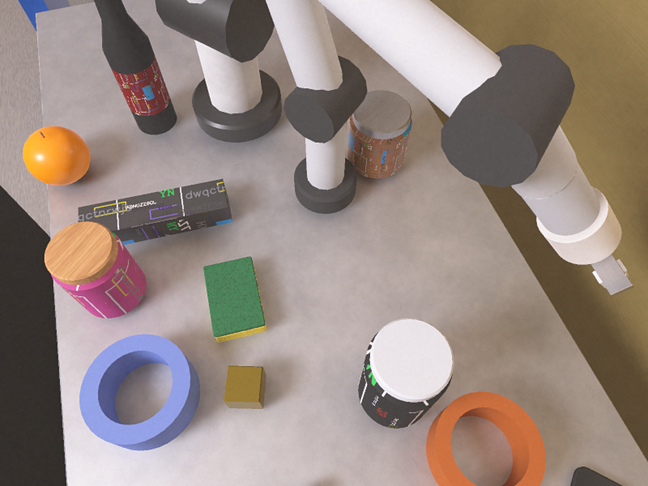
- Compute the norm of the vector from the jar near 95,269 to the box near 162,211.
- Close to 139 millimeters.
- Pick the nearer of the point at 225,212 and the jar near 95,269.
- The jar near 95,269 is nearer.
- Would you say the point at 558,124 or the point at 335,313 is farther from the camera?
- Looks like the point at 335,313.
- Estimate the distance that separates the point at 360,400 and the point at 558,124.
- About 351 millimeters.
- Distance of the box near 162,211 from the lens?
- Close to 623 millimeters.
